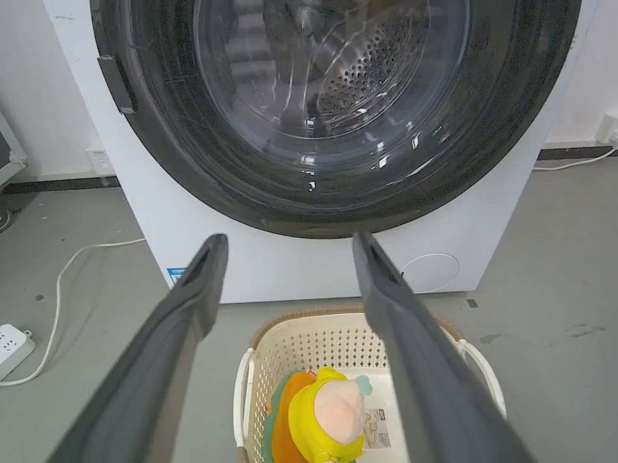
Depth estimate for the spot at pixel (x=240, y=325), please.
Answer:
632 mm
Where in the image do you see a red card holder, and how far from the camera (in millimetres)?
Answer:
Not found
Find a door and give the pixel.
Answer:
(x=224, y=167)
